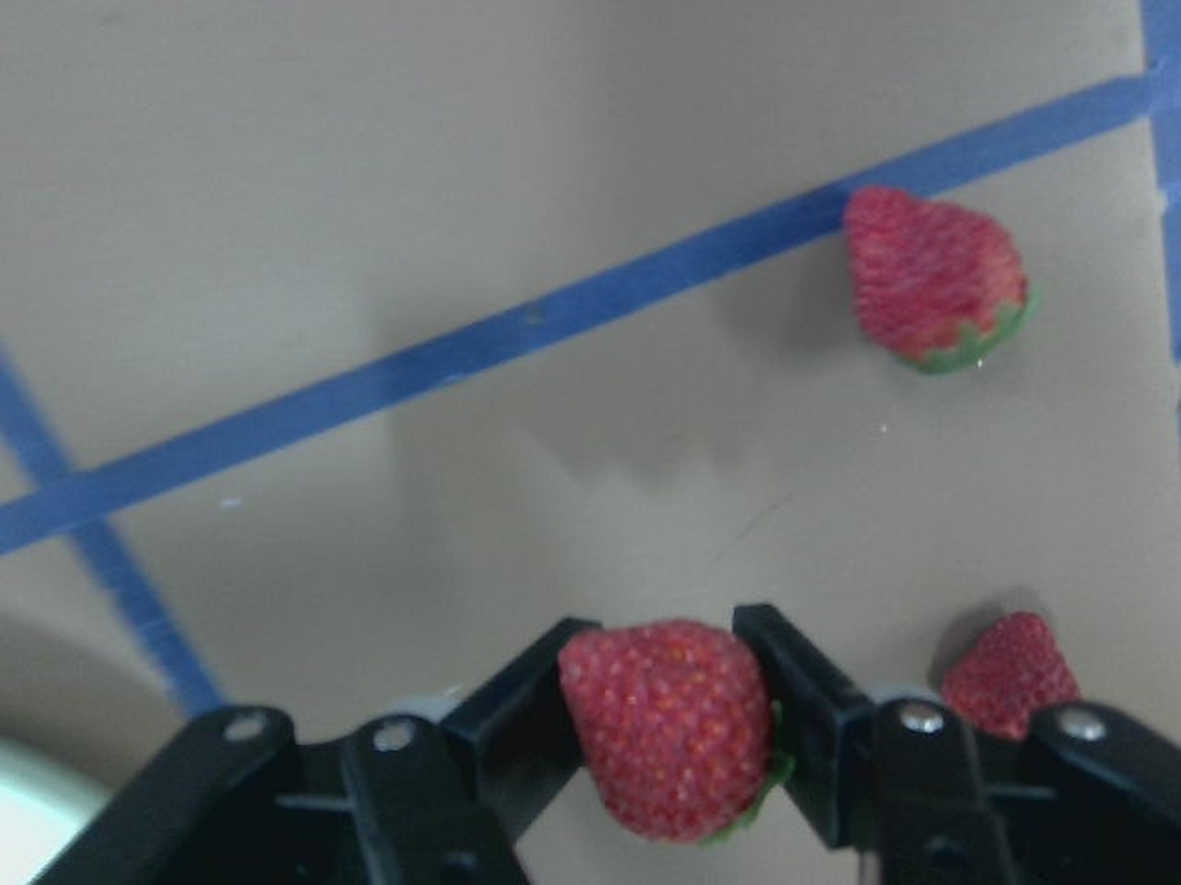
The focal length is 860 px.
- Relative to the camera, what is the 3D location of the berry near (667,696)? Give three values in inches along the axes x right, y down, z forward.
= (0.3, 1.4, 4.8)
